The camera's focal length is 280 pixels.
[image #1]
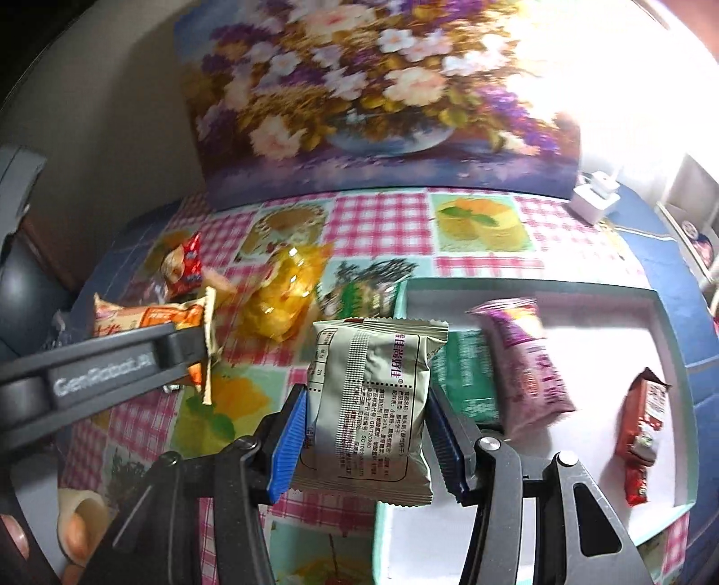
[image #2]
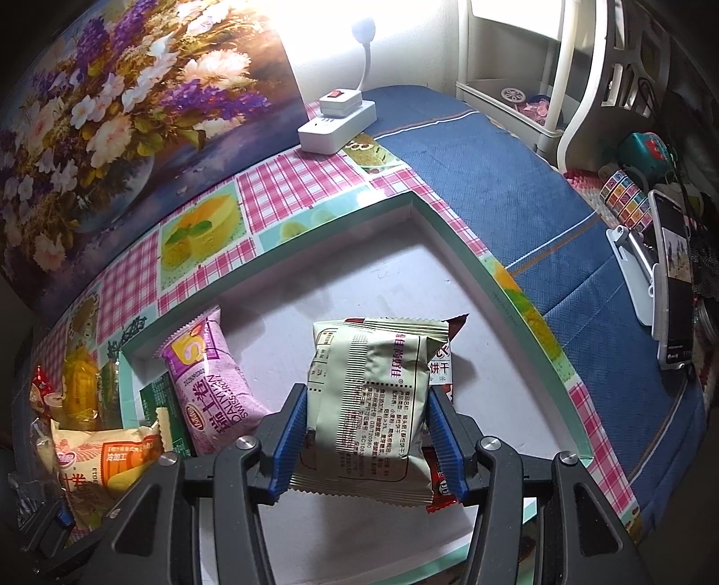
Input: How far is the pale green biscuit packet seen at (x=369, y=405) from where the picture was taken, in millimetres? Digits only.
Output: 105
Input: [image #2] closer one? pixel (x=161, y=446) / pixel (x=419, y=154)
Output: pixel (x=161, y=446)
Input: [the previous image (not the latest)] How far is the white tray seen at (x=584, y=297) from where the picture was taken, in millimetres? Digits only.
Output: 196
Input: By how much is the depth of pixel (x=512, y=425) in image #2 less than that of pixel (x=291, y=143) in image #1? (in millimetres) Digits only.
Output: 173
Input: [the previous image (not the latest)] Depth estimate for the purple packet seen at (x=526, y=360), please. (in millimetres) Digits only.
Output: 153
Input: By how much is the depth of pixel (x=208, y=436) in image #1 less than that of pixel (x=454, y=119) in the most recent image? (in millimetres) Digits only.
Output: 98
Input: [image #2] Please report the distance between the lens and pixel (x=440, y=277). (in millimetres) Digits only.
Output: 194
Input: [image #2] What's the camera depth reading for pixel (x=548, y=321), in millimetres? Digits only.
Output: 172
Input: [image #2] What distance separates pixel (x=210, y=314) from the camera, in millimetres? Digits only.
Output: 179
